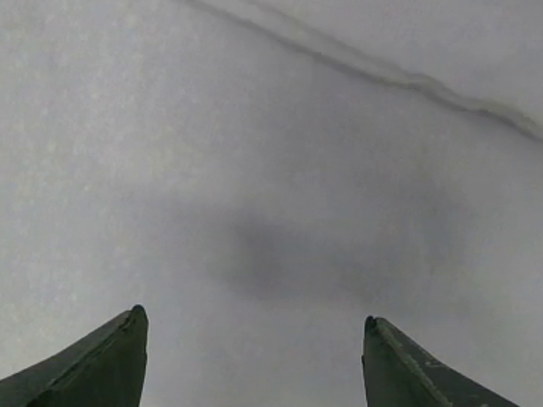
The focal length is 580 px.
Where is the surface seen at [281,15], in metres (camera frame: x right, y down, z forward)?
(0.003, -0.059, 0.189)

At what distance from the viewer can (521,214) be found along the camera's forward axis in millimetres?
210

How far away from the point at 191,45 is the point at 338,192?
6.9 cm

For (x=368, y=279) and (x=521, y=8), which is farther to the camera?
(x=368, y=279)

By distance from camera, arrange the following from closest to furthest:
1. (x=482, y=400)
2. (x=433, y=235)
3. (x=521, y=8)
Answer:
(x=482, y=400), (x=521, y=8), (x=433, y=235)

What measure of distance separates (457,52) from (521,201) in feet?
0.191

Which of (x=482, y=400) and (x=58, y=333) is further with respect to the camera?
(x=58, y=333)

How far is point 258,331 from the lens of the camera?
0.721 feet

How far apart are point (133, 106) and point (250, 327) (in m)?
0.091

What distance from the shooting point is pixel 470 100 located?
19.8cm

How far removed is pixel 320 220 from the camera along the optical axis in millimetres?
208

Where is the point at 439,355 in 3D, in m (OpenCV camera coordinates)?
(0.067, 0.060, 0.225)

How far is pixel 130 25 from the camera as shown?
0.189 meters

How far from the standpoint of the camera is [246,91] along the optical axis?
0.195 meters

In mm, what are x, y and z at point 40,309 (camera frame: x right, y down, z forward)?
(-86, 40, 214)

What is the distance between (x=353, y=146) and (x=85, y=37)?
0.093 m

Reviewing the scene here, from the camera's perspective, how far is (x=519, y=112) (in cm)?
20.0

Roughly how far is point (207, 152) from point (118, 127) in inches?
1.20

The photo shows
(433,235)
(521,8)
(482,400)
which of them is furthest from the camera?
(433,235)

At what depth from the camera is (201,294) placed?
215 millimetres

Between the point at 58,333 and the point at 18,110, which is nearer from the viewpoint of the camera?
the point at 18,110

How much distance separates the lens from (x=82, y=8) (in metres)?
0.187

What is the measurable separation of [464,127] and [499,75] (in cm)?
2.0
